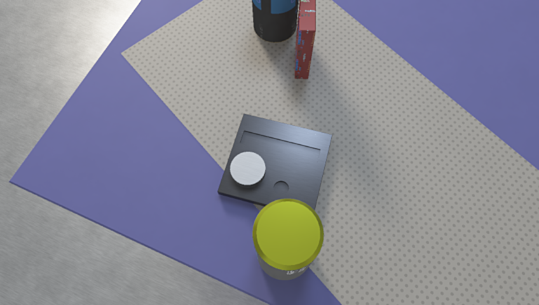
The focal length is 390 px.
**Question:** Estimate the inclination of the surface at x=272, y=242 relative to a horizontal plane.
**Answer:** 0°

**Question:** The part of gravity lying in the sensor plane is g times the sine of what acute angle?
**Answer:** 22°

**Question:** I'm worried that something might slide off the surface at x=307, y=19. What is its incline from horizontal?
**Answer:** 0°

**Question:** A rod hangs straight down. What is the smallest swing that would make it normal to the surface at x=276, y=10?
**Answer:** 90°

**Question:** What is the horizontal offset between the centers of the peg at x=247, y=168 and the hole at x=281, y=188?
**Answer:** 5 centimeters

